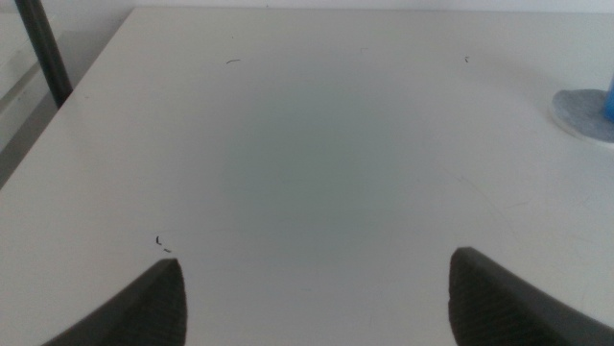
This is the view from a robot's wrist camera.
how far is the dark upright post at [41, 48] away from the gripper tips
Report lengths in inches.

14.4

